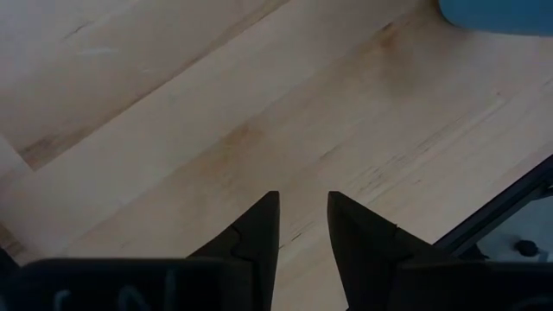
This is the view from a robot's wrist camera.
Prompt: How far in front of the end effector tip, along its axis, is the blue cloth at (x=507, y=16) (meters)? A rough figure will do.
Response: Close to 0.06 meters.

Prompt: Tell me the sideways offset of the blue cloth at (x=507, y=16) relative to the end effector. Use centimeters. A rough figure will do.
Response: Close to 11 centimeters right.

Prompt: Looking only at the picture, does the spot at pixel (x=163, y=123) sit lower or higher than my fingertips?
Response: The spot at pixel (x=163, y=123) is higher in the picture.

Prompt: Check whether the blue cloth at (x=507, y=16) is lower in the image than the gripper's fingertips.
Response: No.

